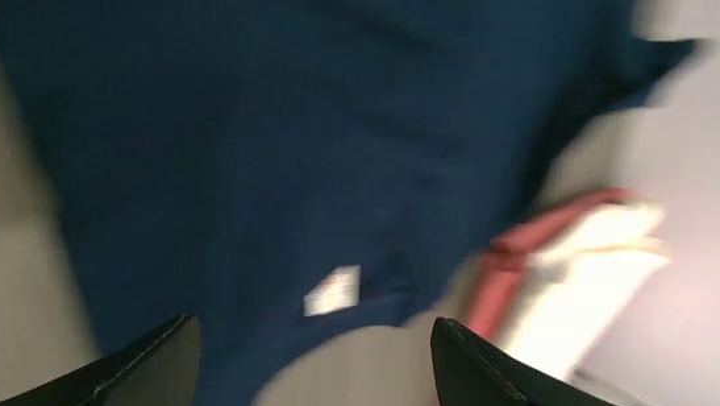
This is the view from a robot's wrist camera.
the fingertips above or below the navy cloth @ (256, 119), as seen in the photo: Below.
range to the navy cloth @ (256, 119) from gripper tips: 112 mm.
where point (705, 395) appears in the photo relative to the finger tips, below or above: Below.
